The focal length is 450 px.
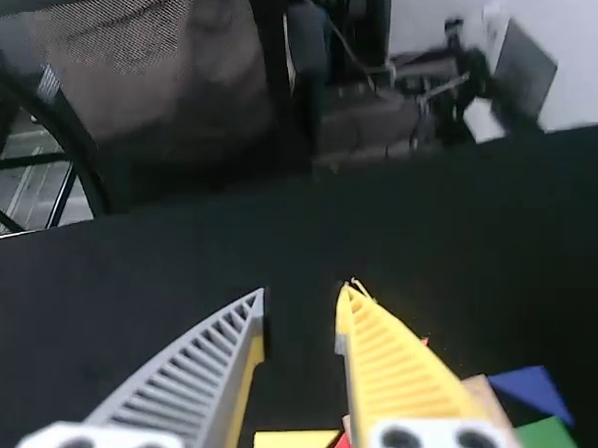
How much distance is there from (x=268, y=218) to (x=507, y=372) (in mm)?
276

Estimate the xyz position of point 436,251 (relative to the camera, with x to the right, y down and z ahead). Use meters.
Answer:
(0.137, 0.027, 0.451)

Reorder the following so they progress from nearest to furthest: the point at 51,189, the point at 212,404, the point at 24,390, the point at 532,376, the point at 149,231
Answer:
the point at 212,404
the point at 532,376
the point at 24,390
the point at 149,231
the point at 51,189

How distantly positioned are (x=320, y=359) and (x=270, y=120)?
477 mm

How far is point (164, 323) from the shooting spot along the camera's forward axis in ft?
1.483

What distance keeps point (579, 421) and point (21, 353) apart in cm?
51.4

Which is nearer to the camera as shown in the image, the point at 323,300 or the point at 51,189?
the point at 323,300

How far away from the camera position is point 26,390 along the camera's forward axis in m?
0.435

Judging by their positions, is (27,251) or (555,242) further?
(27,251)

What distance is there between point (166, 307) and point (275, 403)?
6.04 inches

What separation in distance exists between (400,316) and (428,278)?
4.9 cm

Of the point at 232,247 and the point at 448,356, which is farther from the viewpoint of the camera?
the point at 232,247

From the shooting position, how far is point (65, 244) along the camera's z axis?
1.734ft

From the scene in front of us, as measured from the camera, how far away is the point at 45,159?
1.650 meters

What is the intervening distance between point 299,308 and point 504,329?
18.4cm

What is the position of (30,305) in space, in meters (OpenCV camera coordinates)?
(-0.293, 0.089, 0.488)

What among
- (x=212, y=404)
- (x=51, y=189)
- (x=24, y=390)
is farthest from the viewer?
(x=51, y=189)

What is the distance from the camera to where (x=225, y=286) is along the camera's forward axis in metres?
0.465

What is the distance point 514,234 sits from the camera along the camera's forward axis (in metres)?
0.450

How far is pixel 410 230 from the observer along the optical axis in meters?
0.469

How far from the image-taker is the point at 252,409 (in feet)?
1.286

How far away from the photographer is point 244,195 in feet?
1.738

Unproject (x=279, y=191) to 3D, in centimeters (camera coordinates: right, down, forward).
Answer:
(-2.3, -3.9, 52.4)
